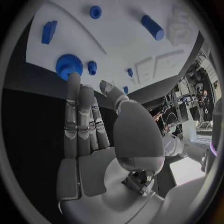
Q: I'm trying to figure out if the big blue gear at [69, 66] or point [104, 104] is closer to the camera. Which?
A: The big blue gear at [69, 66] sits closer.
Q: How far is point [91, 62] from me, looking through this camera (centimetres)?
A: 11.5 cm or so.
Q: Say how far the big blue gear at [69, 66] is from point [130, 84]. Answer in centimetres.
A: approx 21.6 cm
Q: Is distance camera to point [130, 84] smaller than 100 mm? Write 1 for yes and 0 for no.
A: 0
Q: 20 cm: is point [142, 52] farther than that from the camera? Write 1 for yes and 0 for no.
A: 0
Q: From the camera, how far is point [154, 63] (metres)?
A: Roughly 0.137 m.
